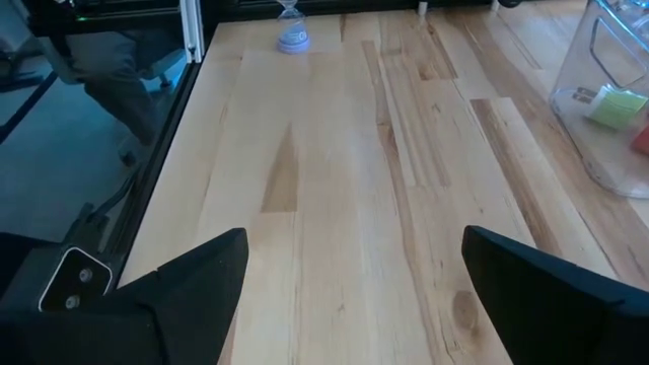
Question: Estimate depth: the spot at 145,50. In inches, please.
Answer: 42.9 in.

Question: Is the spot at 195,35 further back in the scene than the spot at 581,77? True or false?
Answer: True.

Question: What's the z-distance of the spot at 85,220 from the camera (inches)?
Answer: 9.2 in.

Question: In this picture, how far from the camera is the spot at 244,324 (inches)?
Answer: 8.7 in.

